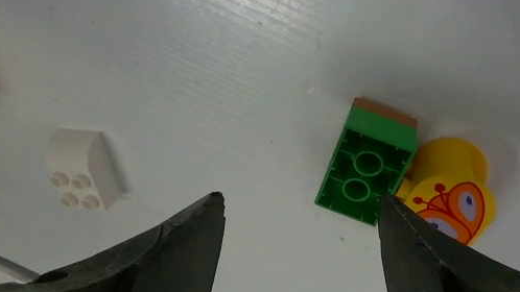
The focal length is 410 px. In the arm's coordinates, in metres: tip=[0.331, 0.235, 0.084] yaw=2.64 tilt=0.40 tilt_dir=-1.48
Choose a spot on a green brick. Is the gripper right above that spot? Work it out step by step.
Green brick: pixel (369, 164)
Where the gripper would land: (337, 118)
Offset right in the image ≈ 0.019 m
Offset up in the image ≈ -0.008 m
Image right, in the arm's axes = (cos(yaw), sin(yaw)) = (cos(2.64), sin(2.64)) = (-0.877, 0.481)
Image up, in the arm's axes = (-sin(yaw), cos(yaw)) = (-0.481, -0.877)
Move = offset right × image right + offset up × image up = 0.019 × (-0.877, 0.481) + (-0.008) × (-0.481, -0.877) = (-0.013, 0.016) m
New position = tip + move = (0.331, 0.235) + (-0.013, 0.016) = (0.318, 0.251) m
Distance to move = √((-0.013)² + 0.016²) = 0.021 m
Lined up (within 0.02 m)? 0.021 ≥ 0.02, so no
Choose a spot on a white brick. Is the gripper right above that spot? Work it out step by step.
White brick: pixel (79, 169)
Where the gripper would land: (337, 118)
Offset right in the image ≈ -0.153 m
Offset up in the image ≈ -0.041 m
Image right, in the arm's axes = (cos(yaw), sin(yaw)) = (cos(2.64), sin(2.64)) = (-0.877, 0.481)
Image up, in the arm's axes = (-sin(yaw), cos(yaw)) = (-0.481, -0.877)
Move = offset right × image right + offset up × image up = -0.153 × (-0.877, 0.481) + (-0.041) × (-0.481, -0.877) = (0.154, -0.038) m
New position = tip + move = (0.331, 0.235) + (0.154, -0.038) = (0.485, 0.197) m
Distance to move = √(0.154² + (-0.038)²) = 0.159 m
Lined up (within 0.02 m)? 0.159 ≥ 0.02, so no
